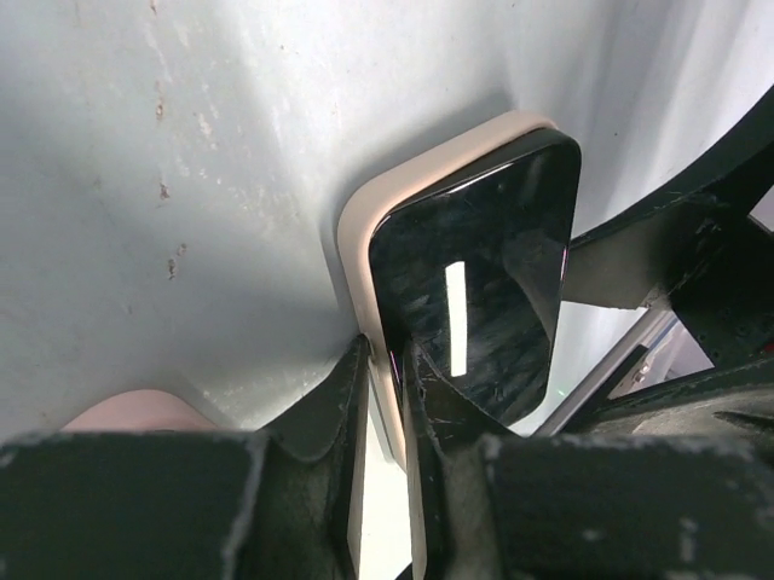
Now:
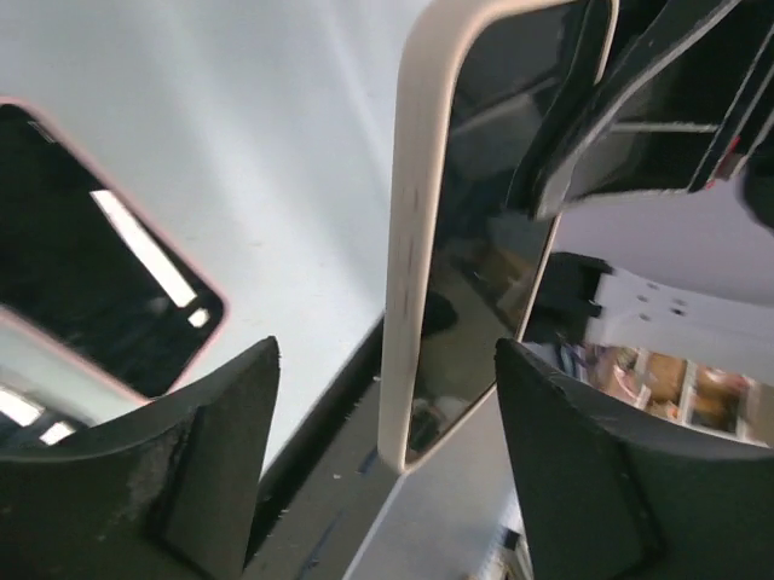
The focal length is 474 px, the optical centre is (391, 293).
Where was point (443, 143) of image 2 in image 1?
moved
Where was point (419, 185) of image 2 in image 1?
moved
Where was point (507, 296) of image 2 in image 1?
moved
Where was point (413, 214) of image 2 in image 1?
moved
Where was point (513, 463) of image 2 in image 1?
on the gripper
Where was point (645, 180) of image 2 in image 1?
moved
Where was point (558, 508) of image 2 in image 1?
on the gripper
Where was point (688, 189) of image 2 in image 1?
moved
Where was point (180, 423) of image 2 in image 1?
on the gripper
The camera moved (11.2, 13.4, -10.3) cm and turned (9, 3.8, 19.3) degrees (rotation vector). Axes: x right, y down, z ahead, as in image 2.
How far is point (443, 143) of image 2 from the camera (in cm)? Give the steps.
Match in image 1: it moved, so can't triangulate
Estimated depth: about 8.9 cm
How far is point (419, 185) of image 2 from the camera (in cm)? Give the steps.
Match in image 1: it moved, so can't triangulate
Estimated depth: about 9.5 cm
